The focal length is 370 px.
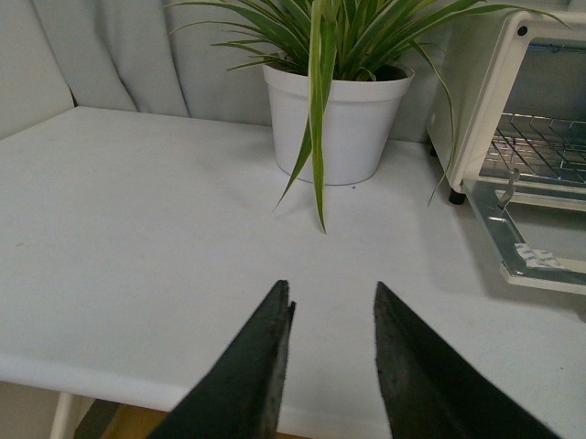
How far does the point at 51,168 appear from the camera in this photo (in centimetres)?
46.8

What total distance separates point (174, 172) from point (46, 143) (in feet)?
0.733

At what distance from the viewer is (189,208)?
40.6 centimetres

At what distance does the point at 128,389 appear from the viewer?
22.9 centimetres

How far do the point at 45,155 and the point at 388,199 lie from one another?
46.6cm

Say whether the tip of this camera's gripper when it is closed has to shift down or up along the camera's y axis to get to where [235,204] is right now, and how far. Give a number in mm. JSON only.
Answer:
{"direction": "up", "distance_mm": 42}

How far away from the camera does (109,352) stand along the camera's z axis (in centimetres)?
24.9

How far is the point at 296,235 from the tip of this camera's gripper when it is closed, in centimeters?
27.0

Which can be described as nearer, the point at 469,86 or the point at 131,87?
the point at 469,86

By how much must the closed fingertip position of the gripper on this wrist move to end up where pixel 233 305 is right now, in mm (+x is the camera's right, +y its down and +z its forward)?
(-57, 46, 188)

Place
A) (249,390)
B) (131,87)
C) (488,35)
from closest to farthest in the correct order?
(249,390)
(488,35)
(131,87)

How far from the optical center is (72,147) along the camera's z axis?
52.6cm

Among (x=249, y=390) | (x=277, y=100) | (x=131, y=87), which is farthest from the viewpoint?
(x=131, y=87)

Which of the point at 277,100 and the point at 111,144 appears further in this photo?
the point at 111,144

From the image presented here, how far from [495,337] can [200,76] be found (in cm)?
55.1

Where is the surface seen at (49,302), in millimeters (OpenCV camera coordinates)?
(-189, 60, 282)

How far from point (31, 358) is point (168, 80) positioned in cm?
48.6

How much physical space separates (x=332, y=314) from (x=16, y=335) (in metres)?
0.229

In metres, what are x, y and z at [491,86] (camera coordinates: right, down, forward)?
(0.188, -0.131, 0.342)

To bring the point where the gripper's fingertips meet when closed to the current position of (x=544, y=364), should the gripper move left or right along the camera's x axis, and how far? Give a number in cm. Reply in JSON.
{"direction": "right", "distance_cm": 16.9}

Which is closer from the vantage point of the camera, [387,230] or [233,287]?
[233,287]

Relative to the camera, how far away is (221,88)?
603 mm

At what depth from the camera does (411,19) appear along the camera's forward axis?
39.5cm

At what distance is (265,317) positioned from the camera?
3.14 inches

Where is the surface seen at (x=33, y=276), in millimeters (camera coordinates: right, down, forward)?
(-218, 44, 305)

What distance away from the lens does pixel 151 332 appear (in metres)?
0.265

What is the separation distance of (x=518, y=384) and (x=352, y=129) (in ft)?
0.939
